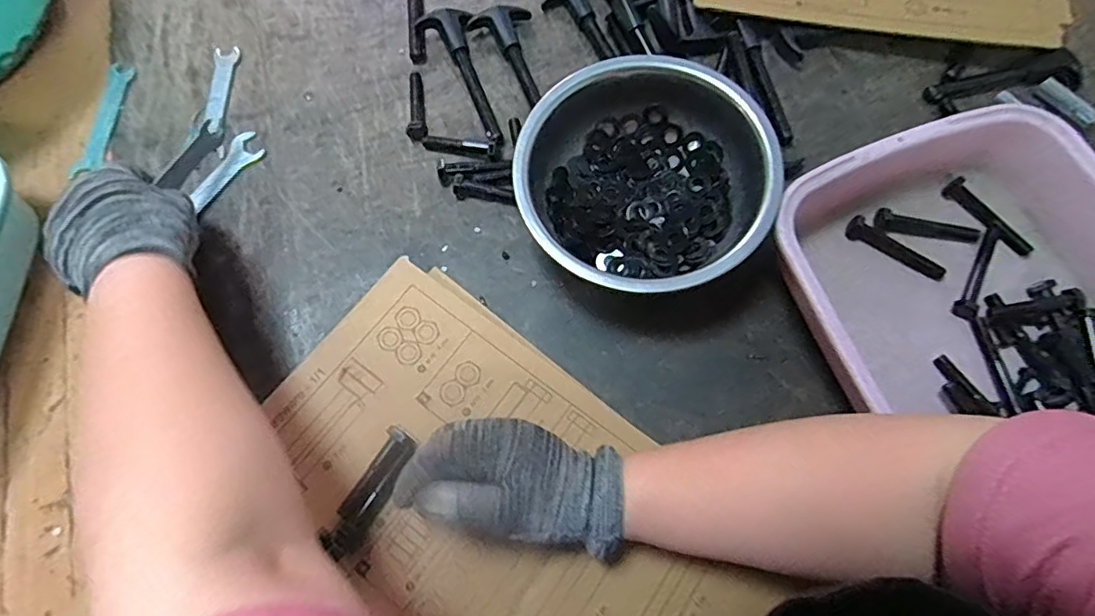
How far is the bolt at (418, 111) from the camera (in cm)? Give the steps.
Endpoints: (416, 71), (416, 142)
Physical span ≈ 5.7 cm
Span in the image = 142 − 71 = 71 px
Focal length ≈ 570 px
Distance = focal length × physical span ÷ span in the image = 570 × 5.7 ÷ 71 = 45.8 cm
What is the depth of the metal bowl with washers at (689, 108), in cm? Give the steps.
Endpoints: (513, 173), (785, 173)
Physical span ≈ 19.2 cm
Span in the image = 785 − 513 = 272 px
Distance = focal length × physical span ÷ span in the image = 570 × 19.2 ÷ 272 = 40.2 cm
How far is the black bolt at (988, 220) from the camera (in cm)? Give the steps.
Endpoints: (950, 181), (1025, 256)
Physical span ≈ 8.0 cm
Span in the image = √((1025 − 950)² + (256 − 181)²) = 106 px
Distance = focal length × physical span ÷ span in the image = 570 × 8.0 ÷ 106 = 43.0 cm
